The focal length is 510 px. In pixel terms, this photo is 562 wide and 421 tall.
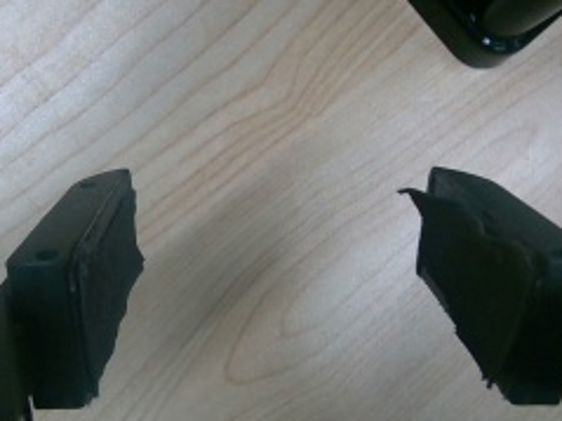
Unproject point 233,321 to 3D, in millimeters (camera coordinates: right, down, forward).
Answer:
(-15, 34, 156)

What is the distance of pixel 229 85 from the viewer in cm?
15.9

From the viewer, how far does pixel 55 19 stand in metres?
0.152

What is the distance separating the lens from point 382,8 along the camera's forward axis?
168 mm

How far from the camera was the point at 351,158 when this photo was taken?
0.164 metres

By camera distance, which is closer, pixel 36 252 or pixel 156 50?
pixel 36 252

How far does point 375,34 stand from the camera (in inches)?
6.56

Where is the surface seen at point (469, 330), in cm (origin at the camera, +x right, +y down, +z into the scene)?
(3.3, 2.1, 9.3)

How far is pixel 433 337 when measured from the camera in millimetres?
165

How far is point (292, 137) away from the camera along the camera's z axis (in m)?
0.161

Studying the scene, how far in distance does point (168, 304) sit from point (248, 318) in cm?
2.5

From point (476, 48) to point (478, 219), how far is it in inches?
3.62

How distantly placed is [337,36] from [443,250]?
0.298ft

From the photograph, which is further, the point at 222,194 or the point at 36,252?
the point at 222,194

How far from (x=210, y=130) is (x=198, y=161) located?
10mm

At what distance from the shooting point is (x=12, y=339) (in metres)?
0.067

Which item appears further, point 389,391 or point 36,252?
point 389,391

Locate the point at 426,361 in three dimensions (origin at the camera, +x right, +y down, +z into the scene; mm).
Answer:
(46, 48, 164)

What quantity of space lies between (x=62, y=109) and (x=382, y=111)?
0.100 metres

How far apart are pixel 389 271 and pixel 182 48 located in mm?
95

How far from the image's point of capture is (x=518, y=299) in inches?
3.10
